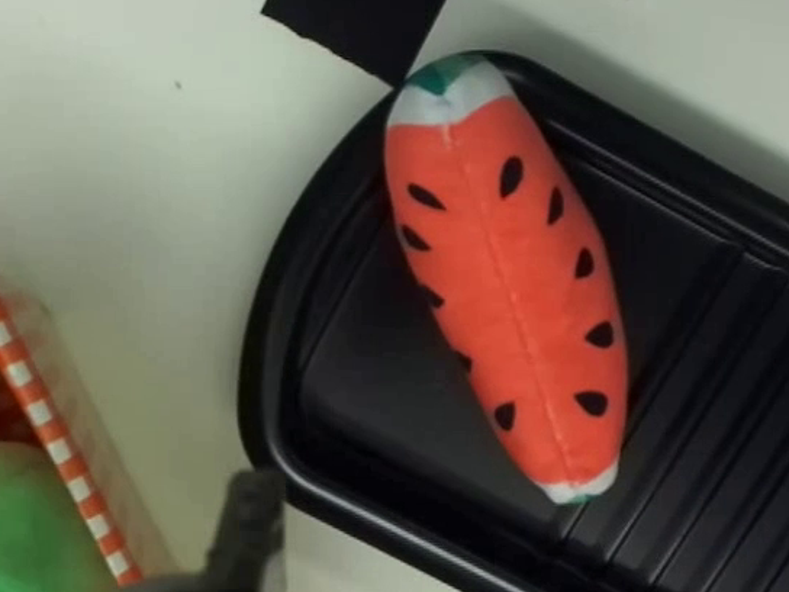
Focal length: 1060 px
**Question:** What gripper opening do I need for the watermelon slice at (x=493, y=225) in mm?
**Answer:** 52 millimeters

